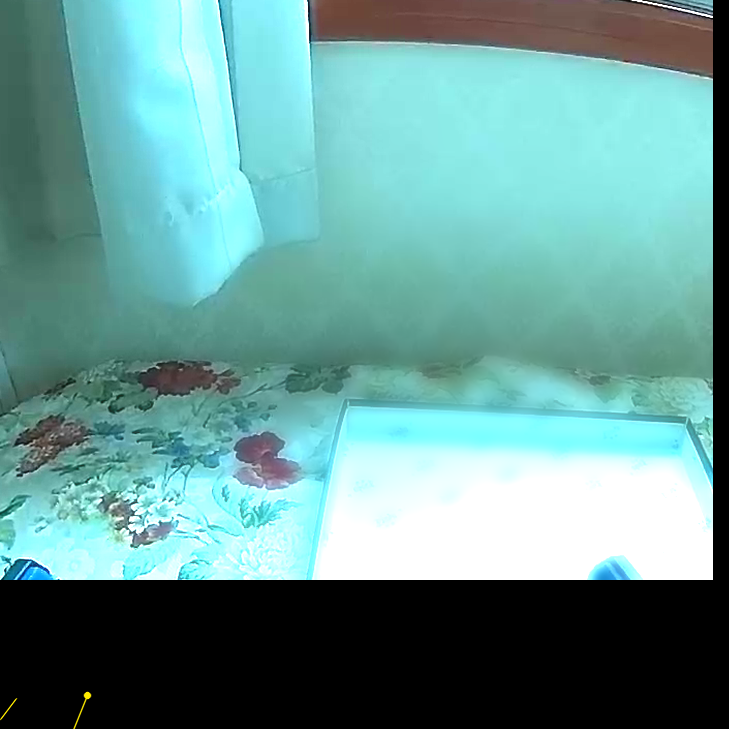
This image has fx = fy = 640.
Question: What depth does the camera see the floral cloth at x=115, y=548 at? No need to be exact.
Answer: 0.45 m

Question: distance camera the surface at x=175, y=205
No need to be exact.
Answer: 0.48 m

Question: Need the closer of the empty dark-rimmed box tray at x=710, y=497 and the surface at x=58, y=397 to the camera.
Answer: The empty dark-rimmed box tray at x=710, y=497

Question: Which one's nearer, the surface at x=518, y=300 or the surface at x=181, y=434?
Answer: The surface at x=181, y=434

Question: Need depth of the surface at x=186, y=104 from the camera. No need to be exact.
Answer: 0.46 m

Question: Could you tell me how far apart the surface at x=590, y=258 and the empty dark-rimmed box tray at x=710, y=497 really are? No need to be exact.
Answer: 0.33 m

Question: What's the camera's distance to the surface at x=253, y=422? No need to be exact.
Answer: 0.62 m

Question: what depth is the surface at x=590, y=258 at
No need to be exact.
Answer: 0.71 m

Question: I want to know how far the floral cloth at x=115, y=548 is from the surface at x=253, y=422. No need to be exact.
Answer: 0.21 m

